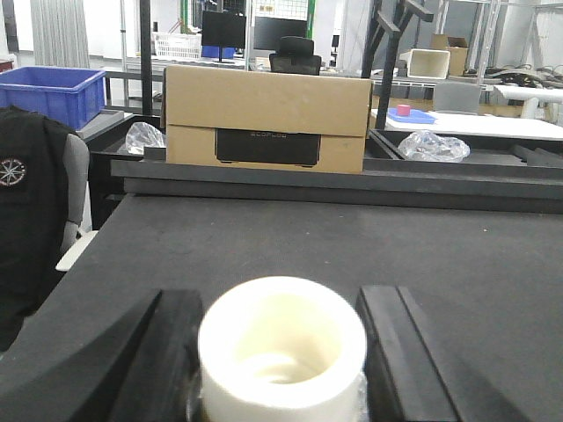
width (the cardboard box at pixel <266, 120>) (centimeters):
21.1
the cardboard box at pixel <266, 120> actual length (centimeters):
45.4
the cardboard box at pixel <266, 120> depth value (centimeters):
95.5
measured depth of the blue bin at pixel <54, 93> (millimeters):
1380
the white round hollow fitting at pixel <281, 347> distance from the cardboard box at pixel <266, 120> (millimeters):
875
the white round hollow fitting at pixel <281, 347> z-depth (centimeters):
10.1
